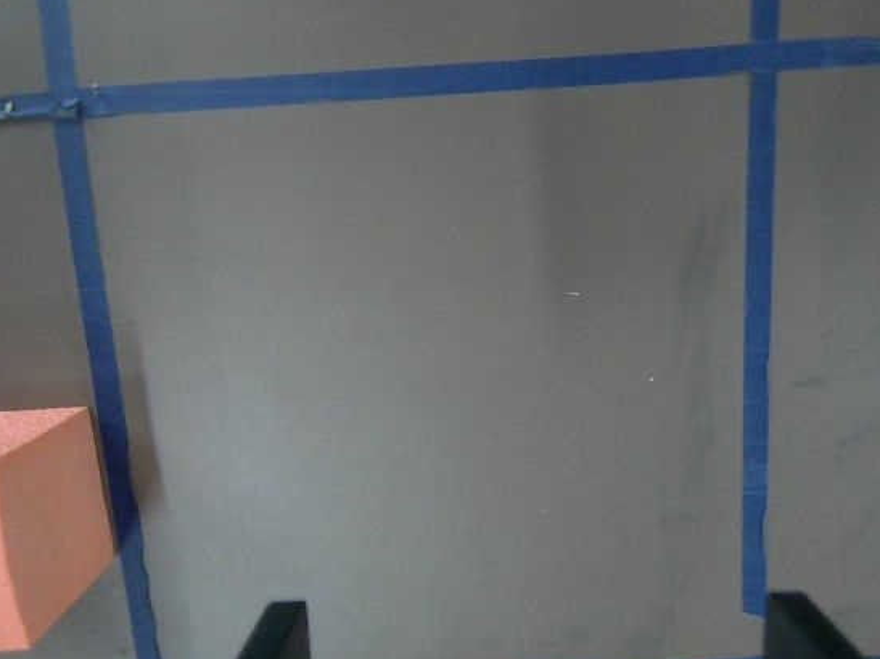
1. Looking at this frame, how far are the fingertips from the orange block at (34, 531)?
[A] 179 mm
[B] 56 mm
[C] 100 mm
[A] 179 mm
